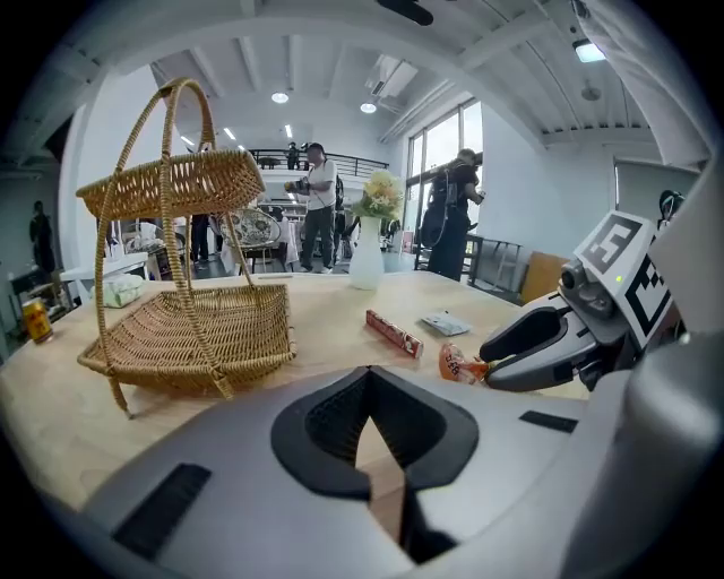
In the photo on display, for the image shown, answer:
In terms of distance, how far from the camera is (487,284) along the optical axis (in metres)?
2.526

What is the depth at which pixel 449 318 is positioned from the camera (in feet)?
1.054

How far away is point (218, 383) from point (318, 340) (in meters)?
0.150

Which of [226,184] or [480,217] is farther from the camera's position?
[480,217]

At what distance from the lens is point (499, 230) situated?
2473 mm

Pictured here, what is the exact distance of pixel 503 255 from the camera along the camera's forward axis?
7.079ft

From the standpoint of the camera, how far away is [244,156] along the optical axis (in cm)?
9.7

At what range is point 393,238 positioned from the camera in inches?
224.01

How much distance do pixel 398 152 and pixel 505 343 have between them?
22.238ft

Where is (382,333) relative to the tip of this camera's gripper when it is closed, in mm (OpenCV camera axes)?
(22, 24, 161)

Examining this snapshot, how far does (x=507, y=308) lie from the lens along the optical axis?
1.337 feet

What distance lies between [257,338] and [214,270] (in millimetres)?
2808

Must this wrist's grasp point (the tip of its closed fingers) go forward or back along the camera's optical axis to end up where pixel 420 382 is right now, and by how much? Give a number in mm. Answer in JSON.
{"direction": "back", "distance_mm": 37}

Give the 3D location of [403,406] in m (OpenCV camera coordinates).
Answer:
(0.018, 0.057, 0.069)

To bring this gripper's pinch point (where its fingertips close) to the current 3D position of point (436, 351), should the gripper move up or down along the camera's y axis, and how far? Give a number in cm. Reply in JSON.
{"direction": "down", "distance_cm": 4.5}

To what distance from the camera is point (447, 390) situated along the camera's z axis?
0.204 ft

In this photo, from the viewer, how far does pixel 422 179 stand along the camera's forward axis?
4.639 meters

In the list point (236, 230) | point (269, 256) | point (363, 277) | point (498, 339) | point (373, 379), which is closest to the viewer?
point (373, 379)

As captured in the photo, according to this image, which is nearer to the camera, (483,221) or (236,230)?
(236,230)

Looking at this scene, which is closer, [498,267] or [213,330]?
[213,330]

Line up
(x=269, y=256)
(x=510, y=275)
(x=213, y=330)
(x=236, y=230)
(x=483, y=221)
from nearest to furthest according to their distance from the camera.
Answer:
(x=213, y=330)
(x=236, y=230)
(x=269, y=256)
(x=510, y=275)
(x=483, y=221)

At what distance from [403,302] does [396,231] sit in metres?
5.541

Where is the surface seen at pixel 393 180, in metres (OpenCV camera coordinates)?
(0.076, -0.279, 0.406)

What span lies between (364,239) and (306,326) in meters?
0.283

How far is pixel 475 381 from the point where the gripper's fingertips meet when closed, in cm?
11.4

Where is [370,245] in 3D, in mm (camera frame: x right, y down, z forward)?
(17, -108, 455)

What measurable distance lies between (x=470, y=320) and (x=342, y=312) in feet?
0.897
